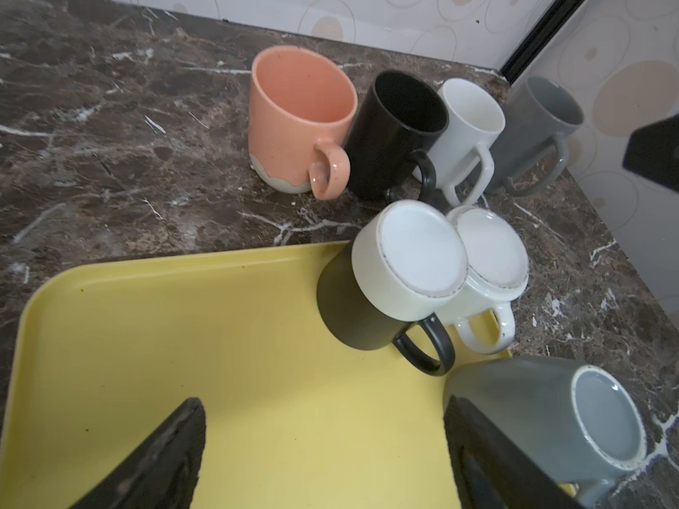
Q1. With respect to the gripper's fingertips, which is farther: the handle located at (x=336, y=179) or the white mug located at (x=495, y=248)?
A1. white mug

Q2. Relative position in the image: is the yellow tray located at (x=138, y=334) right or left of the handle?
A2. left

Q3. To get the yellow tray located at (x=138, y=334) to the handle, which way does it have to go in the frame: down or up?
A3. up

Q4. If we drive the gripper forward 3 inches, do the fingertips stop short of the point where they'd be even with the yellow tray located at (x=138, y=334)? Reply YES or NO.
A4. YES

